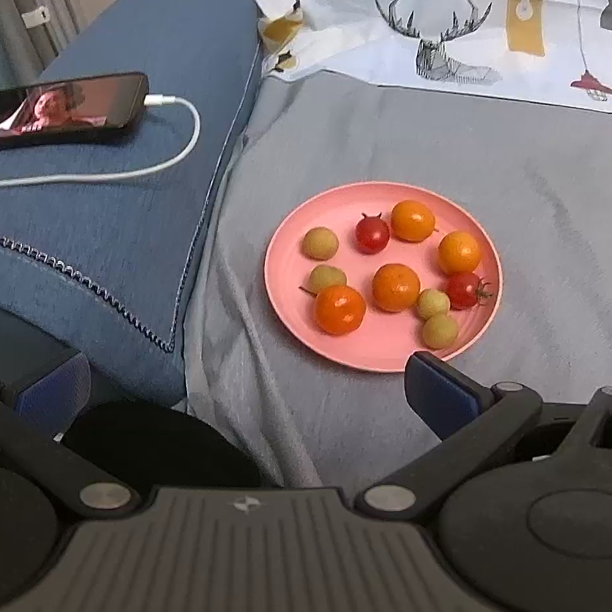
1. Suppose a robot drags the phone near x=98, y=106 a little to the right. Relative to the image, is that away from the centre or toward the centre?
Toward the centre.
2. If the camera image is displayed rotated a half-turn, which side, right or left, would the tomato near x=337, y=306 be on relative to the phone?
Left.
3. Rejecting the object shown lower in the frame, which of the tomato near x=337, y=306 or the phone would be chosen?
The phone.
